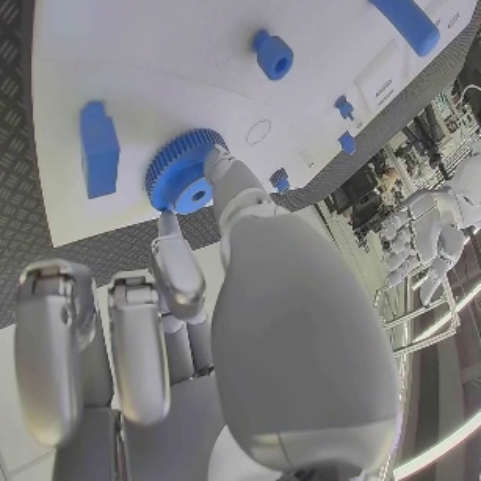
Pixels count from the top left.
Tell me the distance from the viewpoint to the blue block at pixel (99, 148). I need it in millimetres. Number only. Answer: 65
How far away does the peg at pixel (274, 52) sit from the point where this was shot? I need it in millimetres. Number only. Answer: 69
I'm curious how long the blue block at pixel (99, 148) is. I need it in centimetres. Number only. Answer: 3.4
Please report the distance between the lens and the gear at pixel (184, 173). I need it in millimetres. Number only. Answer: 127
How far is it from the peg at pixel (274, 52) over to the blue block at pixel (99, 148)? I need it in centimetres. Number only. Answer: 7.3
